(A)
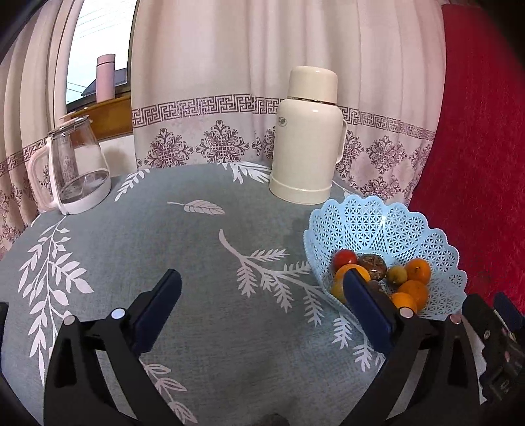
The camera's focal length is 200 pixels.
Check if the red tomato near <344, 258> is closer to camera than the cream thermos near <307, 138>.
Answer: Yep.
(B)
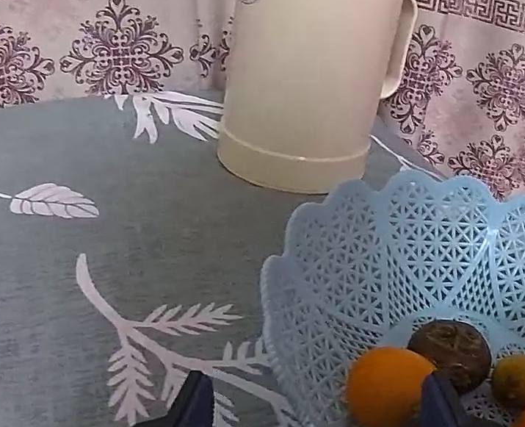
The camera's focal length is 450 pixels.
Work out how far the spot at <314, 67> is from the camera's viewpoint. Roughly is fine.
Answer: Roughly 30 cm.
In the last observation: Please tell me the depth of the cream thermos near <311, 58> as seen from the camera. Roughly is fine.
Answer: Roughly 30 cm.
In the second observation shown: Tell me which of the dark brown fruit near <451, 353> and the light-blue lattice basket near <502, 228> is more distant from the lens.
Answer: The light-blue lattice basket.
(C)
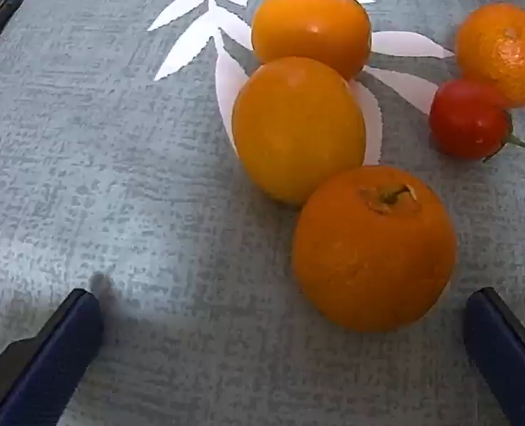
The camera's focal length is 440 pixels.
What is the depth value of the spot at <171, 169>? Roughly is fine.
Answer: Roughly 14 cm.
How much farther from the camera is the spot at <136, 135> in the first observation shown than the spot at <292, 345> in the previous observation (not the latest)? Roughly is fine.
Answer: 26 cm.
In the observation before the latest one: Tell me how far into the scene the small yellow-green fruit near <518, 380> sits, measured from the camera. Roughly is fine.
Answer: Roughly 17 cm.
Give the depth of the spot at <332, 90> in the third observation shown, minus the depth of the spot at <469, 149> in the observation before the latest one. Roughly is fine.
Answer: -59 cm.
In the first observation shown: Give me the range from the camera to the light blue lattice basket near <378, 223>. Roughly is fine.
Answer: Roughly 26 cm.
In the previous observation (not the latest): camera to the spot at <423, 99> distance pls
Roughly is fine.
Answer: Roughly 56 cm.
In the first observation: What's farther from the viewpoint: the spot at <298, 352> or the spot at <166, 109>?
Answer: The spot at <166, 109>.
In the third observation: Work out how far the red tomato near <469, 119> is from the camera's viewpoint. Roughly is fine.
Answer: Roughly 12 cm.
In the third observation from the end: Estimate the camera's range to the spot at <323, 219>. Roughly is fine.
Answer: Roughly 25 cm.
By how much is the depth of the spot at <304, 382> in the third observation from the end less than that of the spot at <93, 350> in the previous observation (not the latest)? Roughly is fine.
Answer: 8 cm.
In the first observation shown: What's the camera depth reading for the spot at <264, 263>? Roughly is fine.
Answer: Roughly 23 cm.
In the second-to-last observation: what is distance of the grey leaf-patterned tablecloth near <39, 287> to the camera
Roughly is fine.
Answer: Roughly 22 cm.
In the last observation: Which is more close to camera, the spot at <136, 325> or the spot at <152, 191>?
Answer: The spot at <136, 325>.
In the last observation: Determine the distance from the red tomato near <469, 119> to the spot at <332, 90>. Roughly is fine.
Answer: Roughly 5 cm.
